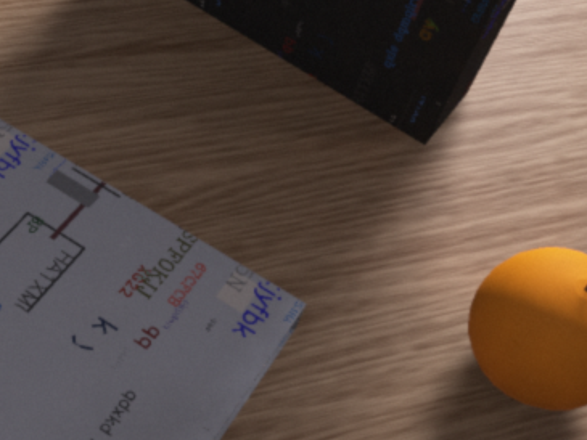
From the camera, how far is the book near (x=45, y=320)? No need to be exact. Say it as you would aloud.
sixteen inches

i need the depth for pixel (x=118, y=437)
No need to be exact. Say it as you would aloud.
fifteen inches

Distance from camera to pixel (x=114, y=386): does it exceed 30 inches? True or false?
false

what depth is pixel (x=496, y=371) at
No need to be exact. Say it as you would aloud.
seventeen inches

How far does the camera sit from pixel (x=250, y=362)? No need to be exact. Say it as you would aloud.
sixteen inches

How far from the camera would you say pixel (x=554, y=18) is? No need to be exact. Say it as you would aloud.
twenty-four inches

